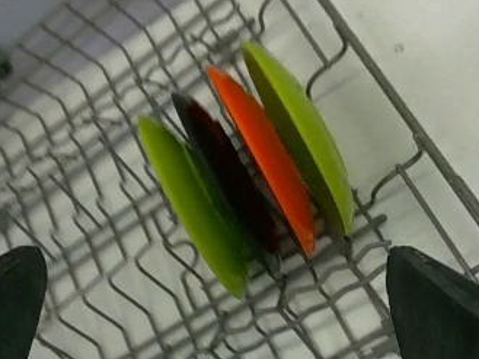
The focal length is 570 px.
### Estimate the actual length of the lime green plate seen at x=195, y=204.
roughly 131 mm

### Need depth of the lime green plate seen at x=195, y=204 from the camera.
roughly 340 mm

### The dish rack seen at x=58, y=86 is how far from the camera?
roughly 568 mm

